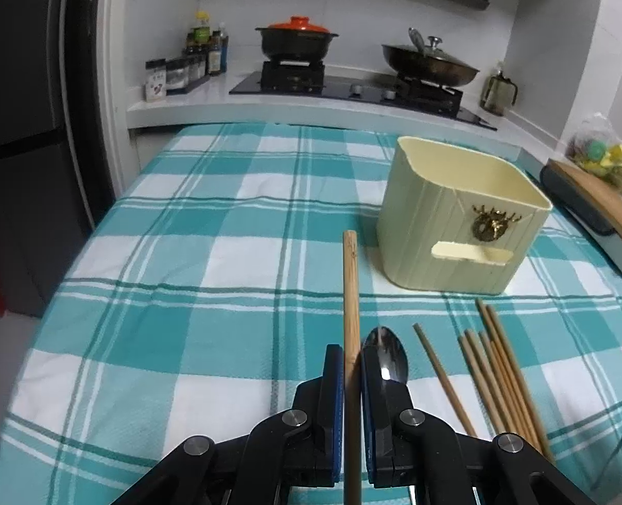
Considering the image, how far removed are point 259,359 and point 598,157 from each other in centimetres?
101.4

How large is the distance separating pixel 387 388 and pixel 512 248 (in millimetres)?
269

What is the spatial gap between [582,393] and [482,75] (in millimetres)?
1306

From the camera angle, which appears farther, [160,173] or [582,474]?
[160,173]

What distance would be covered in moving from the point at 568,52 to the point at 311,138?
3.032 ft

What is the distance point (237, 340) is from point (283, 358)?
0.043 m

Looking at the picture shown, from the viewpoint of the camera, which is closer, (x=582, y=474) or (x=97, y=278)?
(x=582, y=474)

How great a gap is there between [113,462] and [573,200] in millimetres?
821

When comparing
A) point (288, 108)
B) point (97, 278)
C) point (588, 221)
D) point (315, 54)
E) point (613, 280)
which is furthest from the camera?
point (315, 54)

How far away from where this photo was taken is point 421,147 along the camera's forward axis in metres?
0.341

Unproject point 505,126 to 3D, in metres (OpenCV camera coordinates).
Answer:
(0.637, -0.440, 0.865)

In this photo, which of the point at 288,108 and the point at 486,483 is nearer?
the point at 486,483

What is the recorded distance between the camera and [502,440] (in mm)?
53

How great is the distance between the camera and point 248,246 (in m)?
0.350

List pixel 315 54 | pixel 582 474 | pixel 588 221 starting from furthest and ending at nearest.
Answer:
pixel 315 54, pixel 588 221, pixel 582 474

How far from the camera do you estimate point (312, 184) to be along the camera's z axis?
0.475m

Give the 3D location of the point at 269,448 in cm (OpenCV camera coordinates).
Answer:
(-1.0, 4.3, 6.0)

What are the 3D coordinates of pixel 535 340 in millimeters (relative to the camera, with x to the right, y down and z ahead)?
(238, 92, 269)

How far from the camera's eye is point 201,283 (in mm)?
302

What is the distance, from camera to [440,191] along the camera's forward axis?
245 millimetres

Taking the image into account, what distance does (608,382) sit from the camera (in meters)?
0.218

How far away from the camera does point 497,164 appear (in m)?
0.339

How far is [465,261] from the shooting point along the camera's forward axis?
0.954 feet
